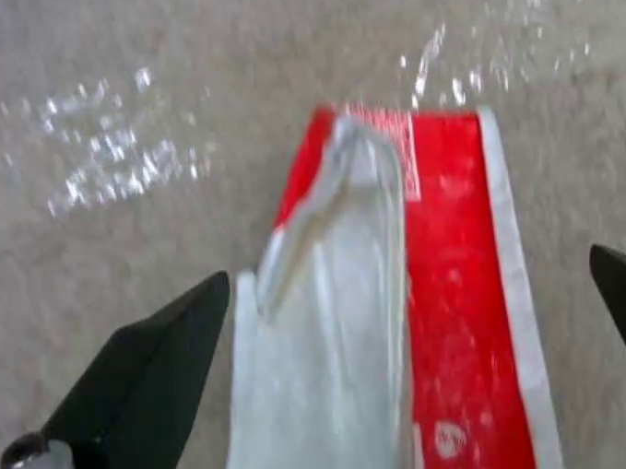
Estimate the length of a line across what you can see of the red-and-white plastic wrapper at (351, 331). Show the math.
True span: about 9.4 cm
Edge pixels: (235, 331), (537, 331)
Span in pixels = 537 - 235 = 302 px
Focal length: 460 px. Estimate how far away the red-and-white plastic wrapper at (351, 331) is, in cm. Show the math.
Distance from the camera = focal length * true span / span in pixels = 460 * 9.4 / 302 = 14.3 cm
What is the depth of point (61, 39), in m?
0.175
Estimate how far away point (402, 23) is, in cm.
18.5
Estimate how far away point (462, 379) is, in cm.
14.1
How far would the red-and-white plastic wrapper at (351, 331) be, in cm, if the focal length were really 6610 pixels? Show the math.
Distance from the camera = focal length * true span / span in pixels = 6610 * 9.4 / 302 = 205.7 cm
